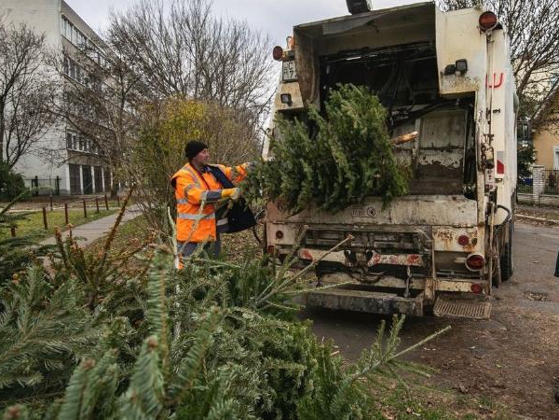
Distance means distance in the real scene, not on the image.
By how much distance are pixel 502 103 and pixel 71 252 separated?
458cm

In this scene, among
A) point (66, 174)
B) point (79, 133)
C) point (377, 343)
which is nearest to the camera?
point (377, 343)

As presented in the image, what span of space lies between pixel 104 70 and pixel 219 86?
5.23 meters

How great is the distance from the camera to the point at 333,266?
5041 mm

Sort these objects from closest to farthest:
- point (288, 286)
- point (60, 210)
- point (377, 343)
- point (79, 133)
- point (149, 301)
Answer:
point (149, 301)
point (377, 343)
point (288, 286)
point (60, 210)
point (79, 133)

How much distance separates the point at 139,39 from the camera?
63.8ft

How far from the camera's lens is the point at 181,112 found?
8.40 metres

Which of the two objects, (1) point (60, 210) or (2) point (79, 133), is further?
(2) point (79, 133)

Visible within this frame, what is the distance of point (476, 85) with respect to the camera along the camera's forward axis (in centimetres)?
487

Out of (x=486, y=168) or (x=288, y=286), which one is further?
(x=486, y=168)

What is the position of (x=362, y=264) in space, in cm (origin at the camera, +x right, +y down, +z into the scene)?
(83, 54, 483)

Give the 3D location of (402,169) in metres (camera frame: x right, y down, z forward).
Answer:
(1.18, -0.39, 4.70)

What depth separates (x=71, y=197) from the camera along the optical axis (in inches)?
1222

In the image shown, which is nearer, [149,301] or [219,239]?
[149,301]

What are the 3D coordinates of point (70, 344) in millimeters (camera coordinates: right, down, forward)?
(-608, 392, 1434)

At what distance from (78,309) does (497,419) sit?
2.73 meters

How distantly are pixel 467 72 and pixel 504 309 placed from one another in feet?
8.85

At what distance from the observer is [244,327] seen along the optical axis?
212 centimetres

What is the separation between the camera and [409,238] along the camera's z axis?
15.4 feet

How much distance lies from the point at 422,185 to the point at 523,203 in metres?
17.3

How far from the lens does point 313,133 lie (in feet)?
18.8

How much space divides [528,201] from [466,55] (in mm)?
17596

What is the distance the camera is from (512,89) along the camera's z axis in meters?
6.88
